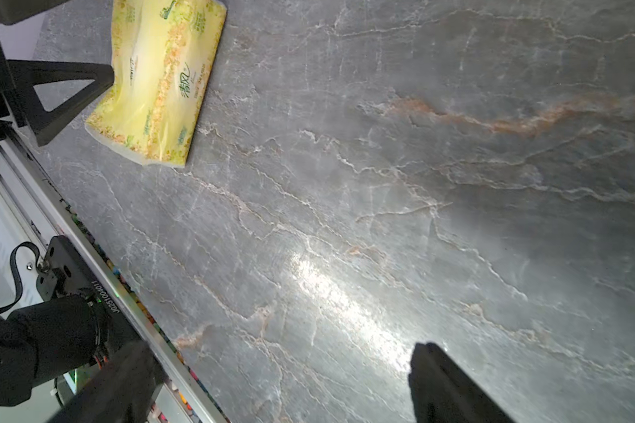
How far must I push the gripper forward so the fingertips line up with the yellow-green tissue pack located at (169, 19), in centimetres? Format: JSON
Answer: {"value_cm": 20.2}
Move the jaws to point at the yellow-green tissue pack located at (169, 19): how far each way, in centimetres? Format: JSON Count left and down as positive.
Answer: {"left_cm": 8.3, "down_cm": -7.3}
